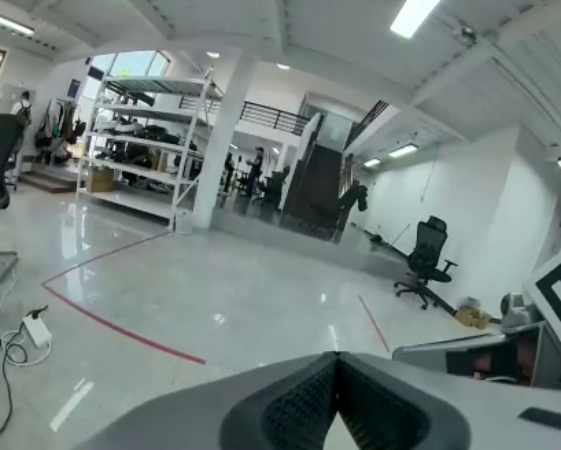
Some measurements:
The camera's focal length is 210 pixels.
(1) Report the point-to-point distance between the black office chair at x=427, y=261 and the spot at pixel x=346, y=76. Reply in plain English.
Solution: Straight-line distance, the black office chair at x=427, y=261 to the spot at pixel x=346, y=76: 2.89m.
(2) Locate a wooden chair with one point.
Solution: I don't see a wooden chair.
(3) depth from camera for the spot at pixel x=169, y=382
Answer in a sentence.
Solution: Relative to the camera, the spot at pixel x=169, y=382 sits at a depth of 0.72m.
